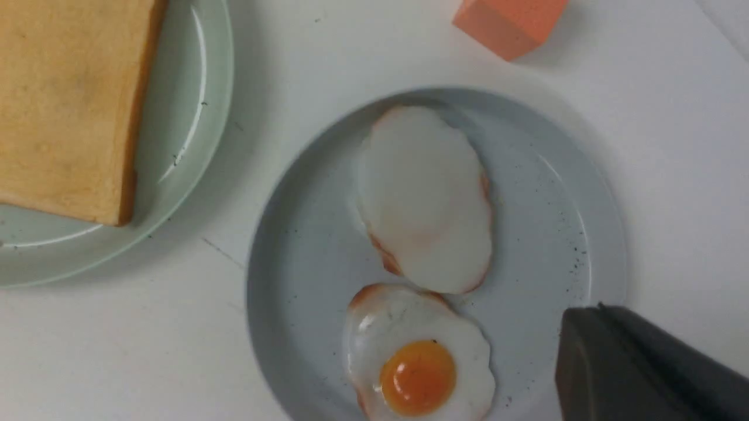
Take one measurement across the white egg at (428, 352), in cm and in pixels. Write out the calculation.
Real size ≈ 7.7 cm
Edge pixels: (342, 352), (489, 352)
Apparent size = 489 − 342 = 147 px
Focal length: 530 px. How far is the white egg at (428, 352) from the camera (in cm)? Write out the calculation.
Distance = focal length × real size / apparent size = 530 × 7.7 / 147 = 27.8 cm
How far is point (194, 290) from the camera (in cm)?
24.5
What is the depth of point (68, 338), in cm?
23.4
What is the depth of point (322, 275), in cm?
25.5
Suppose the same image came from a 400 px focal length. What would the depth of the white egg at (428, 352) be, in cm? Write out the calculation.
Distance = focal length × real size / apparent size = 400 × 7.7 / 147 = 21.0 cm
